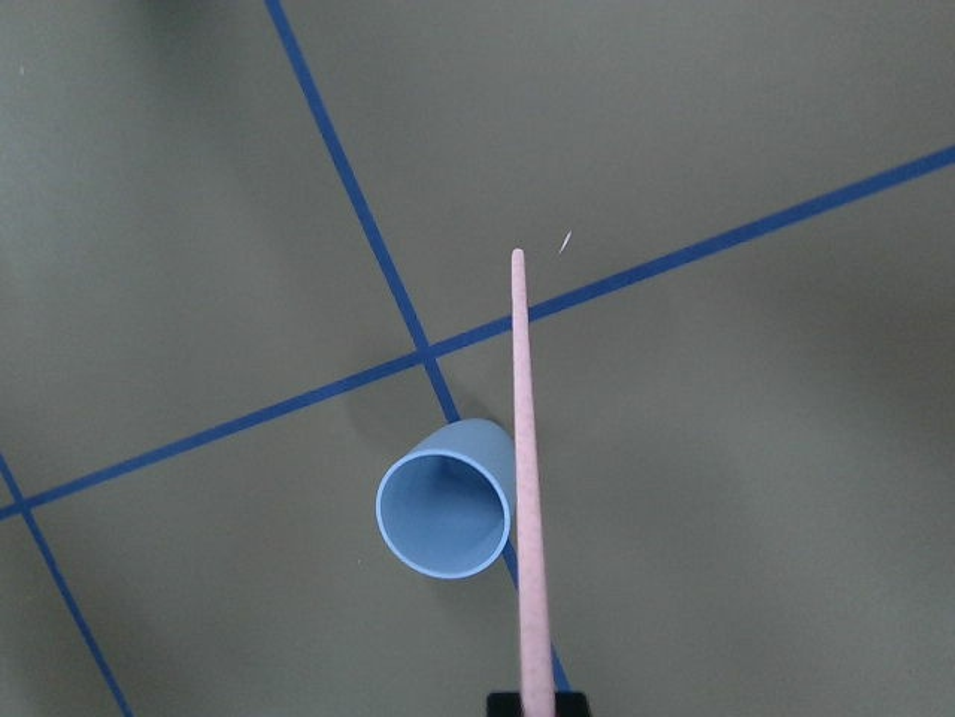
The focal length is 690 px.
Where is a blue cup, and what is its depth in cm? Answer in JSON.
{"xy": [445, 496], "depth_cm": 47.7}
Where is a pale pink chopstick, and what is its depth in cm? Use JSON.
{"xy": [531, 593], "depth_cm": 15.1}
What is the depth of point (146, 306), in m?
0.53
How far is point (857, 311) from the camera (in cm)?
42.0
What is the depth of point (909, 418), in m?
0.42
